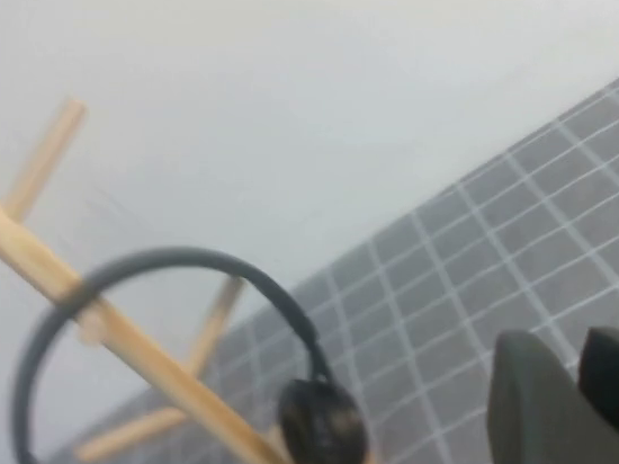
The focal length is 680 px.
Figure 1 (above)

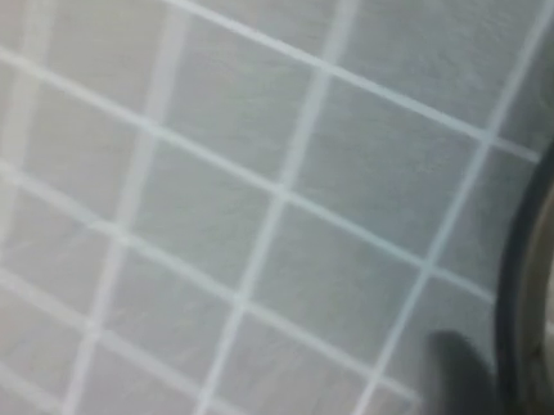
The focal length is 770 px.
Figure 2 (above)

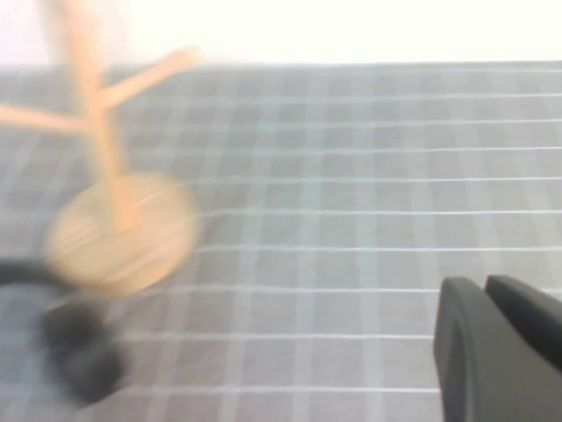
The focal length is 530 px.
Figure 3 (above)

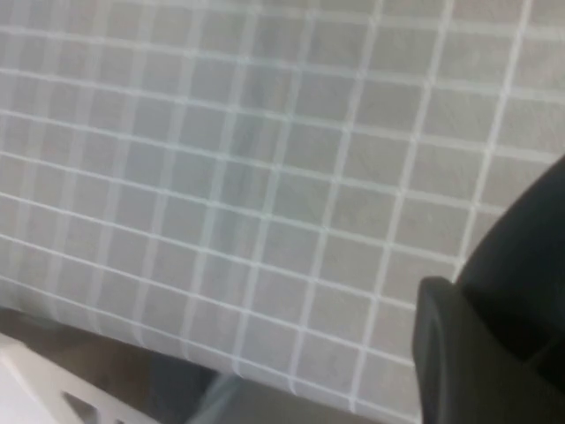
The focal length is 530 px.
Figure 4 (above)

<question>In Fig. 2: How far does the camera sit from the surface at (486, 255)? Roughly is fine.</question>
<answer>about 23 cm</answer>
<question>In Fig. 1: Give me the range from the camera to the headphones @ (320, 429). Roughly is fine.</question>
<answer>about 39 cm</answer>
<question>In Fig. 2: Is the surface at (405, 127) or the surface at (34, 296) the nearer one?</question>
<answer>the surface at (405, 127)</answer>
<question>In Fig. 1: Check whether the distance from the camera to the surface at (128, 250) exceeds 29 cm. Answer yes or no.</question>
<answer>yes</answer>
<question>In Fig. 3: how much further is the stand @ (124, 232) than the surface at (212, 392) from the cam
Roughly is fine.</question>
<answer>about 8 cm</answer>
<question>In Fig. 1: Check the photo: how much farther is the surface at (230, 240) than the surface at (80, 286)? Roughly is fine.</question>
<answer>about 32 cm</answer>
